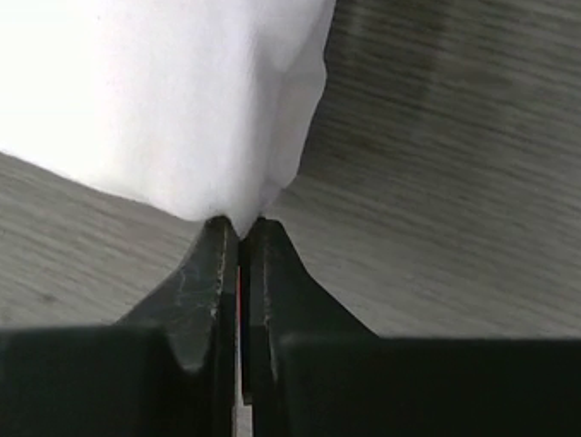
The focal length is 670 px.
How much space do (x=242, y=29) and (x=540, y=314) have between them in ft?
0.305

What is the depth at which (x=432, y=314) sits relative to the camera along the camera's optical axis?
0.164m

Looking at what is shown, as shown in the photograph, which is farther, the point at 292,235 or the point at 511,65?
the point at 292,235

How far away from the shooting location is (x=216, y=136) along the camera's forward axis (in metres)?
0.125

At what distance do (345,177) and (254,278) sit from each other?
0.054 metres

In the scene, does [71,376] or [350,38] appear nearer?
[71,376]

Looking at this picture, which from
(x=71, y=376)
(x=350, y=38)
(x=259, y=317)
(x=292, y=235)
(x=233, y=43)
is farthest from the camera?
(x=292, y=235)

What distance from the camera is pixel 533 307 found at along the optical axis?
0.155 meters

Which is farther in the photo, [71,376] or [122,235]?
[122,235]

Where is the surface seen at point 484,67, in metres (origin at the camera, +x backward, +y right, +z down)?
(-0.134, 0.039, -0.030)

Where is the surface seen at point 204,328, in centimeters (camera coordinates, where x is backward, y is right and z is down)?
(-8.5, -1.1, 1.3)

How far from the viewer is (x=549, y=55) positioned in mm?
129

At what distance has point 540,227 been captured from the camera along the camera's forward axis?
14.5 cm

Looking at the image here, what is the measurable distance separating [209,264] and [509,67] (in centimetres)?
7.1

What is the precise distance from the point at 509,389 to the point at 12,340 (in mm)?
25

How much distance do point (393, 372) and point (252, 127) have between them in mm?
94

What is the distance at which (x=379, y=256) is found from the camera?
0.531ft

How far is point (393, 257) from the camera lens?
0.161 metres

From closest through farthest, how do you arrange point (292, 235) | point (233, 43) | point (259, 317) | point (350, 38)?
point (259, 317), point (233, 43), point (350, 38), point (292, 235)

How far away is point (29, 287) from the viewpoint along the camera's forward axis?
210 millimetres

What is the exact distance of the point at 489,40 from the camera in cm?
13.2

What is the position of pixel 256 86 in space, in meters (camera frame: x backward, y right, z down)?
(-0.120, -0.006, -0.024)

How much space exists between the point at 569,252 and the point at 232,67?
0.082 metres
